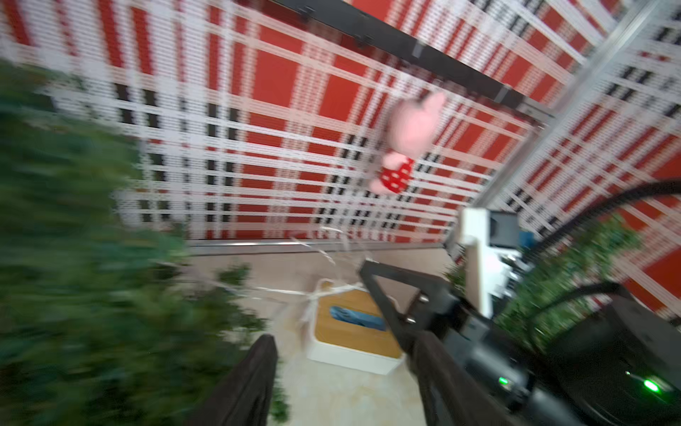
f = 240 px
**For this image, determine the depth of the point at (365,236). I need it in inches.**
29.4 inches.

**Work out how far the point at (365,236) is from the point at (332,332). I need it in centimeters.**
36.5 centimeters.

